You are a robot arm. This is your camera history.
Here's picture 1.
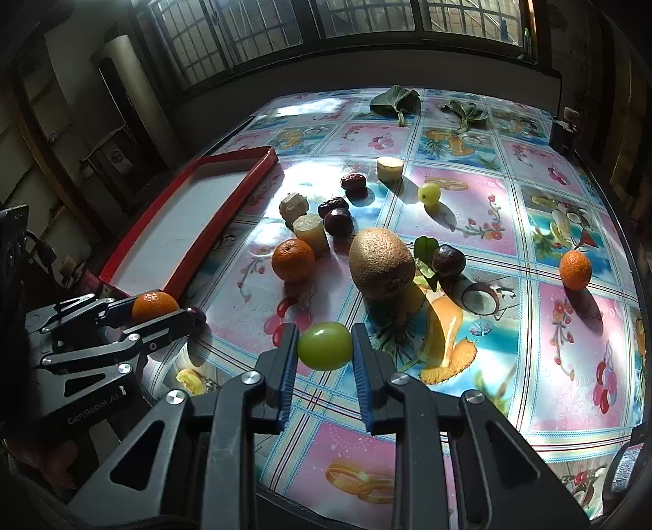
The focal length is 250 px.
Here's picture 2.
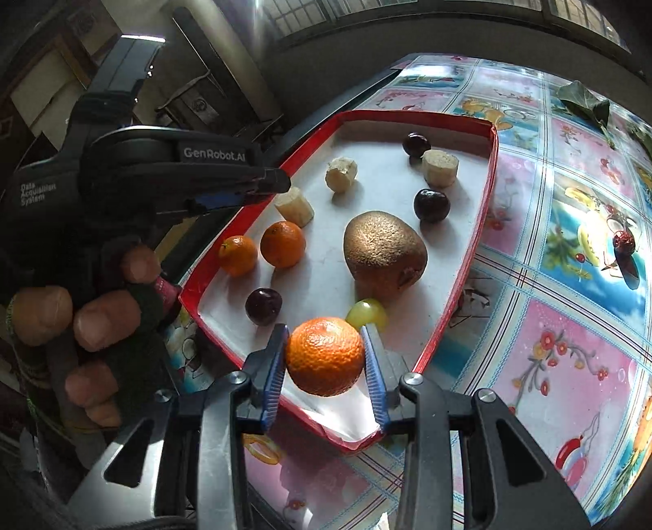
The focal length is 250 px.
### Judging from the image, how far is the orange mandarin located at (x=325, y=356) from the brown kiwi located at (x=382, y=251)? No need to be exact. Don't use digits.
Seven centimetres.

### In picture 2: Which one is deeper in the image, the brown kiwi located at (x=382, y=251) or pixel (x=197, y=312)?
Pixel (x=197, y=312).

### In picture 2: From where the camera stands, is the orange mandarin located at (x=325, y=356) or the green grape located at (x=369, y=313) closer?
The orange mandarin.

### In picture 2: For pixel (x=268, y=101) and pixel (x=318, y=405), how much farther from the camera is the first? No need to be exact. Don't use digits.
One hundred forty-two centimetres.

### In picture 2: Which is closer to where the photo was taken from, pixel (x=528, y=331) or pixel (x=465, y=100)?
Pixel (x=528, y=331).

